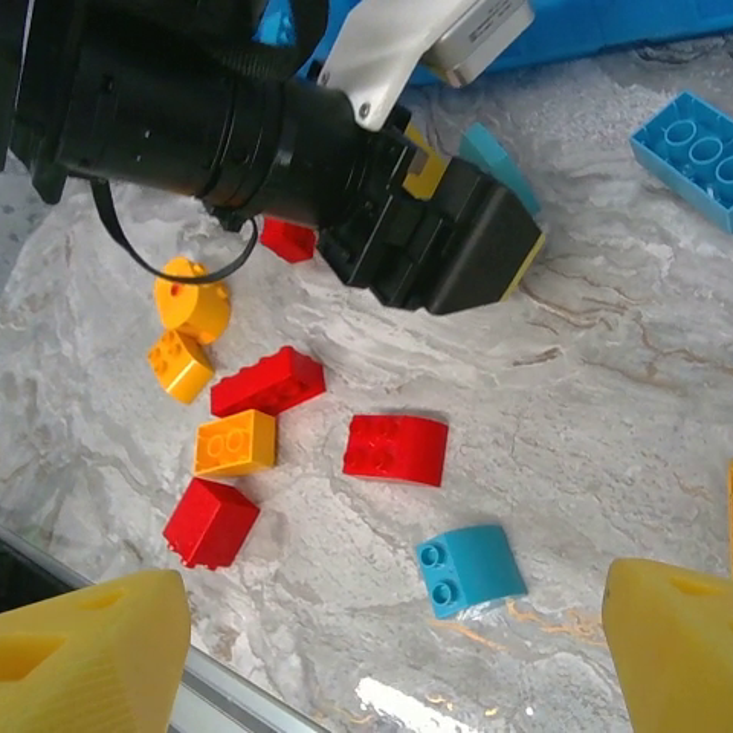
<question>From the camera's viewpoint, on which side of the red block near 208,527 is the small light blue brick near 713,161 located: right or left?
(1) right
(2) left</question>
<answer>(1)</answer>
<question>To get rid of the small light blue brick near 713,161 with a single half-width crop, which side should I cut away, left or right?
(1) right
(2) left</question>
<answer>(1)</answer>
